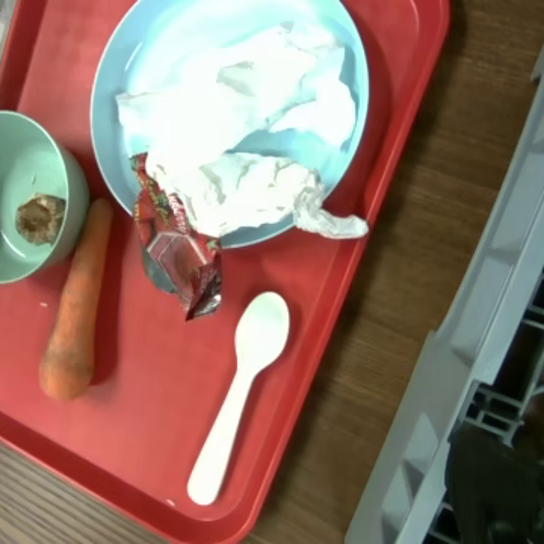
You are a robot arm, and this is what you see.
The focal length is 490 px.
**Need the vertical delta between the gripper's pointing axis and the white tissue seen at (254,85) in gripper coordinates.
A: 5.1 cm up B: 5.1 cm down**
A: 5.1 cm up

**Follow the gripper's pointing line: does it get within 2 cm of the red wrapper?
A: Yes B: No**
B: No

**The carrot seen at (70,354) right of the gripper?
A: Yes B: No**
B: No

**Is the gripper going to be short of the red wrapper even after moving 17 cm in the direction it points?
A: Yes B: No**
A: Yes

**how far is the red tray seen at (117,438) off the gripper centerline, left or right?
A: 7.4 cm right B: 7.4 cm left**
B: 7.4 cm left

**Estimate how far from the lens the carrot is.
A: 19.4 cm B: 33.8 cm C: 59.1 cm D: 11.1 cm**
B: 33.8 cm

**Is the white tissue seen at (254,85) left or right of the gripper, and by how much?
A: 2.2 cm left B: 2.2 cm right**
B: 2.2 cm right

